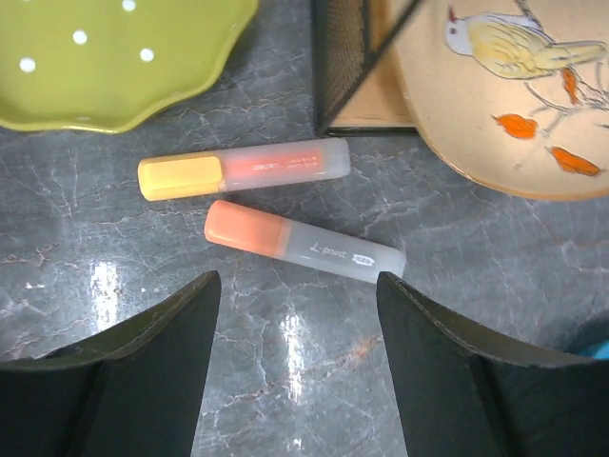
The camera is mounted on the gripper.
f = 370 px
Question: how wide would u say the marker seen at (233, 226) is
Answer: 1 inch.

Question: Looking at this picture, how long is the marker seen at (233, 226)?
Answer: 5 inches.

